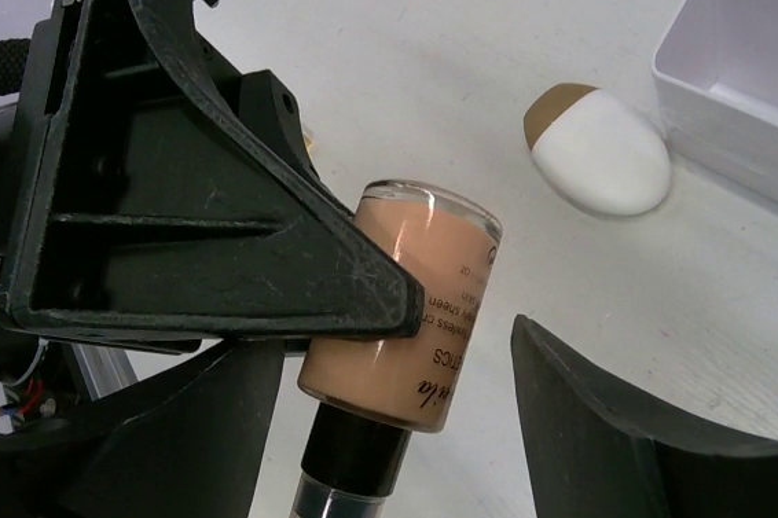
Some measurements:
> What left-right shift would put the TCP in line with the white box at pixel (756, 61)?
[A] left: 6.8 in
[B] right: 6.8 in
B
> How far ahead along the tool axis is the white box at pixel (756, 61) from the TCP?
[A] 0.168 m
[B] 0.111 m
A
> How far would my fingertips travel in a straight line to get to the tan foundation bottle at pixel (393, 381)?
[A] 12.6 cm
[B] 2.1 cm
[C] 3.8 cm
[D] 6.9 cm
C
